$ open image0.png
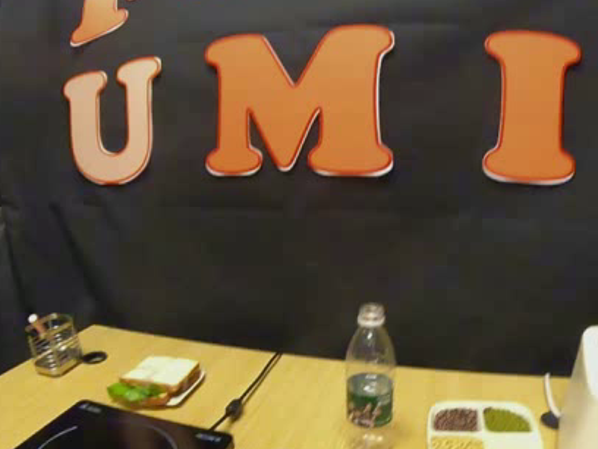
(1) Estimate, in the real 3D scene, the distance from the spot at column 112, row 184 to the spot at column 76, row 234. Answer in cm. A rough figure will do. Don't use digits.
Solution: seventeen centimetres
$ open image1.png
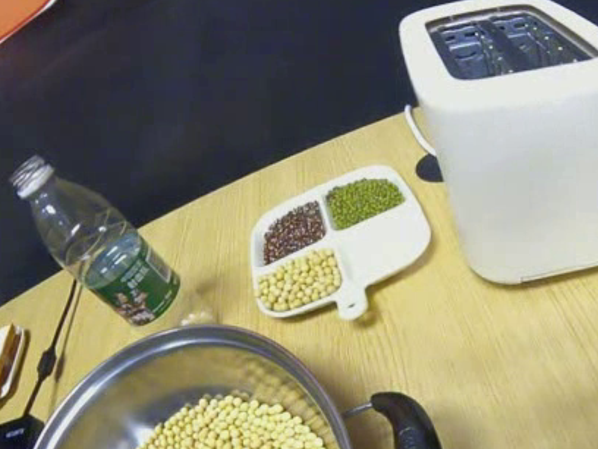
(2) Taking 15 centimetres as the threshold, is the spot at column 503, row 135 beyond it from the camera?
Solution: yes
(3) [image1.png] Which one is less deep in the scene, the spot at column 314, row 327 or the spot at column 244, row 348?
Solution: the spot at column 244, row 348
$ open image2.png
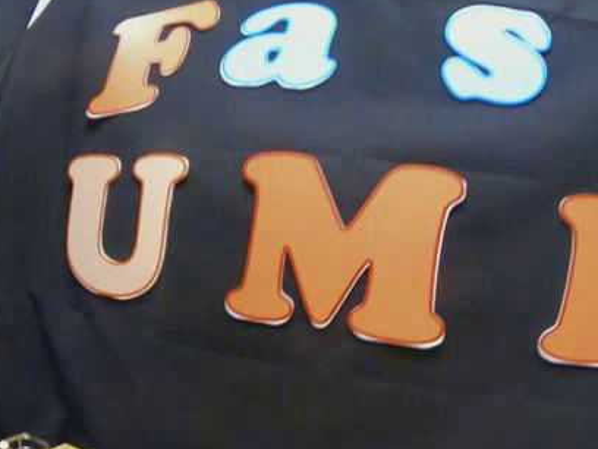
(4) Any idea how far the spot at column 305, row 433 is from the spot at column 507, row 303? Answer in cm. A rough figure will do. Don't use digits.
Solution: thirty-six centimetres
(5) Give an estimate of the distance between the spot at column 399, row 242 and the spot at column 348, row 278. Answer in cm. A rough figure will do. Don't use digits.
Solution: nine centimetres
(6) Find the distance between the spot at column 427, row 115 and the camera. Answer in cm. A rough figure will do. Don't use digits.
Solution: sixty-five centimetres
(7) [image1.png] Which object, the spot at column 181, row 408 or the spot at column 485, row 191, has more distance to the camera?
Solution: the spot at column 181, row 408
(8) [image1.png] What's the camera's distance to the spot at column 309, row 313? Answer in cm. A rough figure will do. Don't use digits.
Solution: thirty-three centimetres
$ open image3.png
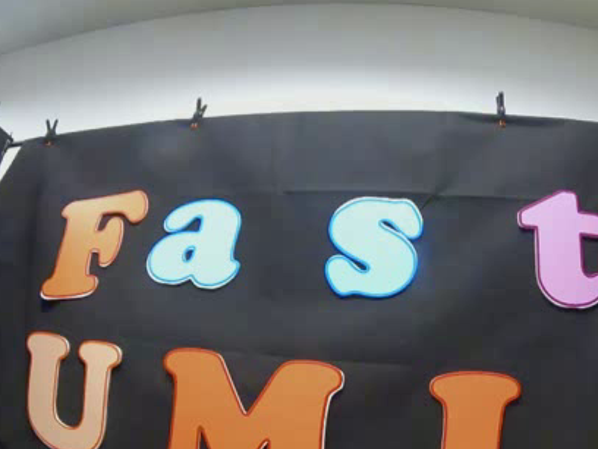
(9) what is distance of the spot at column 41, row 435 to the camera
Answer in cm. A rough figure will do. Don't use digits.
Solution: eighty-two centimetres
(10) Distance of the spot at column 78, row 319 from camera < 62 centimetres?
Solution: no
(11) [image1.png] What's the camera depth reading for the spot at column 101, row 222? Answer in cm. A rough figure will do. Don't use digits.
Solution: twenty-nine centimetres
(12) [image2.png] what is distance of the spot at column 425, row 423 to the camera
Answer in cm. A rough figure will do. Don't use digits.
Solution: fifty-nine centimetres
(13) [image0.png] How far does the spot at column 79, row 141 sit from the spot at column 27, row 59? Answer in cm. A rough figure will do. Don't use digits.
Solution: thirty-two centimetres
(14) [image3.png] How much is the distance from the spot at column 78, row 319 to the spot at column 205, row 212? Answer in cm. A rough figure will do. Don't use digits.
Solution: thirty-seven centimetres
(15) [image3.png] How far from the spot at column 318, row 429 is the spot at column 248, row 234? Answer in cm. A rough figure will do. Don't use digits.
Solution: forty-five centimetres
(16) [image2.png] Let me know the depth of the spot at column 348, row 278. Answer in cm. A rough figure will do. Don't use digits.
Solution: sixty-four centimetres
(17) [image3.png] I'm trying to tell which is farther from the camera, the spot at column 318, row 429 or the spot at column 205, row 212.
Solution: the spot at column 205, row 212
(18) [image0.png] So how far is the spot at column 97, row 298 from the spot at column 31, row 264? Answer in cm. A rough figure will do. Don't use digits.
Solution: twenty-three centimetres
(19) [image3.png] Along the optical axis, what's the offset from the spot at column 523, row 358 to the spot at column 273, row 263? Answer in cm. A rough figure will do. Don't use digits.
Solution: nineteen centimetres
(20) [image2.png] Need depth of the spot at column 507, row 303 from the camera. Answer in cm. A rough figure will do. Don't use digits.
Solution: fifty-eight centimetres
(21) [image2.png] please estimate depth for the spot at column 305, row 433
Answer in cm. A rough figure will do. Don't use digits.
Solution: sixty-four centimetres
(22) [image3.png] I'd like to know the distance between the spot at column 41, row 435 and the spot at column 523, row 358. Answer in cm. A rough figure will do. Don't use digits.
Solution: ninety-seven centimetres
